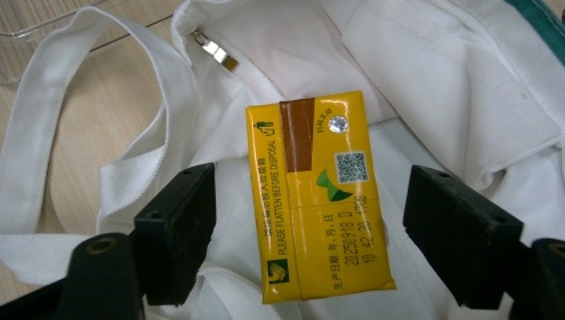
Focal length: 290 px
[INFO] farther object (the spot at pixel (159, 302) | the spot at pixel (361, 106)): The spot at pixel (361, 106)
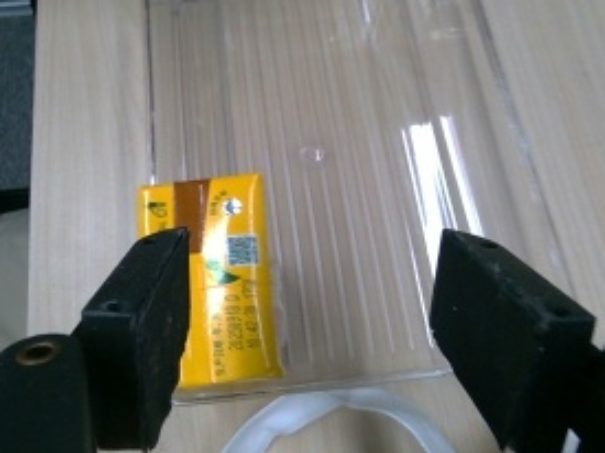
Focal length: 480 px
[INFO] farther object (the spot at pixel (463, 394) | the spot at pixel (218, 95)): The spot at pixel (218, 95)
